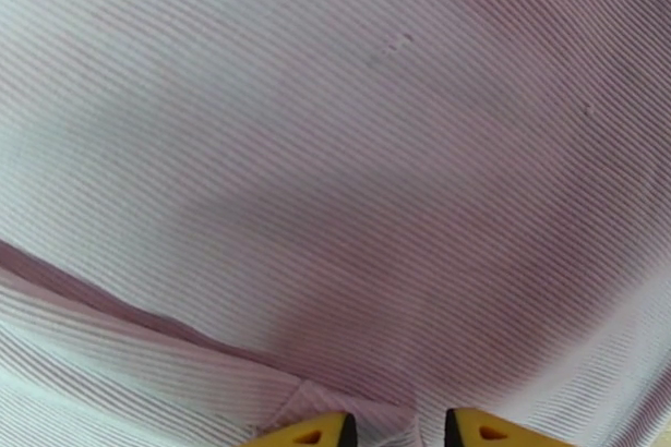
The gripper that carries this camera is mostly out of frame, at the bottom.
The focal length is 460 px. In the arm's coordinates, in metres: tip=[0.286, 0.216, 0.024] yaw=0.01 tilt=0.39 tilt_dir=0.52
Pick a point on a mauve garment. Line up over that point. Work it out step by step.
Mauve garment: at (386, 140)
Spot straight below the gripper: (384, 391)
Error right in the image ≈ 0.002 m
Error up in the image ≈ 0.059 m
Image right, in the arm's axes = (cos(yaw), sin(yaw)) = (cos(0.01), sin(0.01)) = (1.000, 0.010)
Image up, in the arm's axes = (-sin(yaw), cos(yaw)) = (-0.010, 1.000)
Move = error right × image right + error up × image up = 0.002 × (1.000, 0.010) + 0.059 × (-0.010, 1.000) = (0.001, 0.059) m
New position = tip + move = (0.286, 0.216) + (0.001, 0.059) = (0.287, 0.275) m
Distance to move = √(0.001² + 0.059²) = 0.059 m
Already lined up (within 0.02 m)? 0.059 ≥ 0.02, so no
